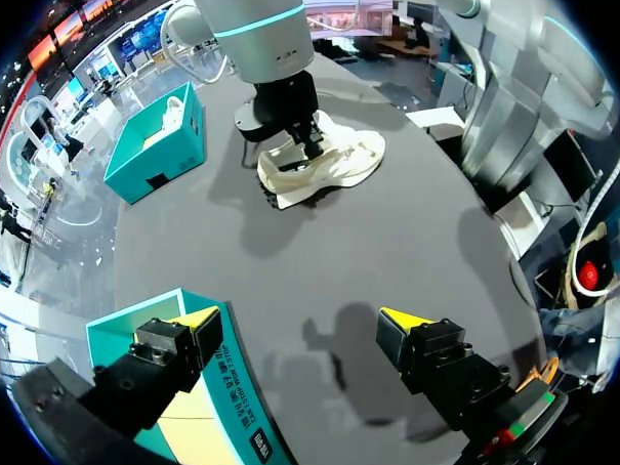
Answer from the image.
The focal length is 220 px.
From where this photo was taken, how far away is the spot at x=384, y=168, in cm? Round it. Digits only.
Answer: 46
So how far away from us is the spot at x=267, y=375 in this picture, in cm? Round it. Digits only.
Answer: 31
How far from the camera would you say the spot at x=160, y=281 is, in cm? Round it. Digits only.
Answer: 40
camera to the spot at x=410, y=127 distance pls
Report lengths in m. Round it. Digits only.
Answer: 0.52
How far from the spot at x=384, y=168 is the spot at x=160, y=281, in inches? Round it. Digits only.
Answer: 23
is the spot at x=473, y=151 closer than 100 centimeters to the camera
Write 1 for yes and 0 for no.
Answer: 1
